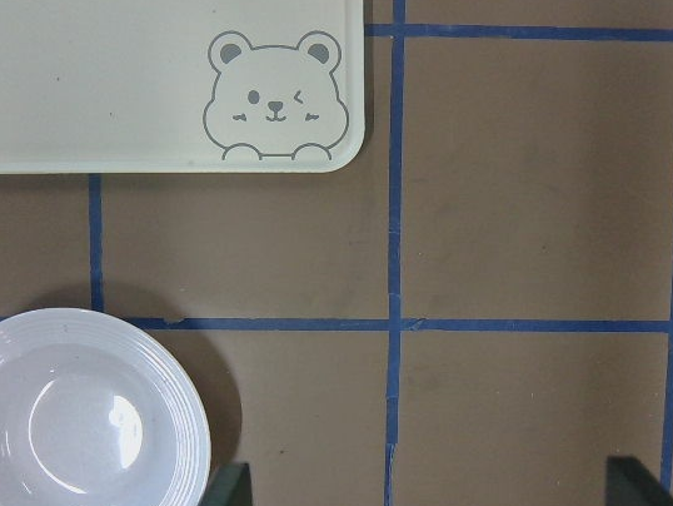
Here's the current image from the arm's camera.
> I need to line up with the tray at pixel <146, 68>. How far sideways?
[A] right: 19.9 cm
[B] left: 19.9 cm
B
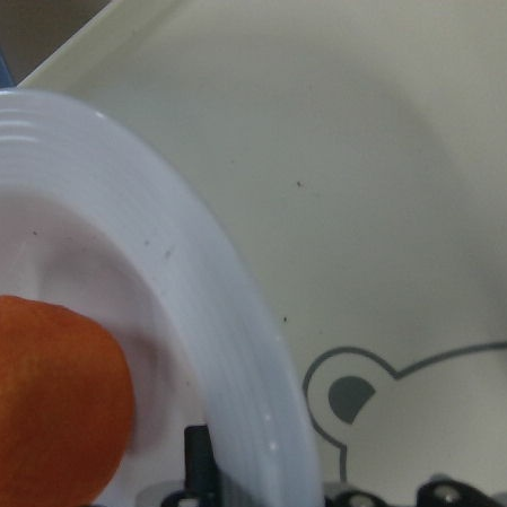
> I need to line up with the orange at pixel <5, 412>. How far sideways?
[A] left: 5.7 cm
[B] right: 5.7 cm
A
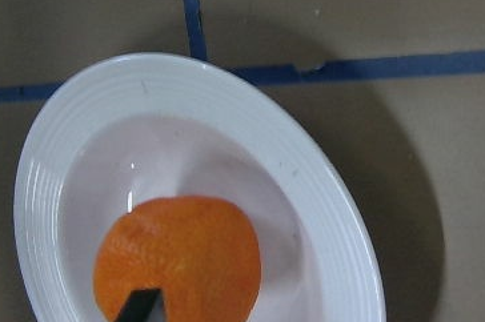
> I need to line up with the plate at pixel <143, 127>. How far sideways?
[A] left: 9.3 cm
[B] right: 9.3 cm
A
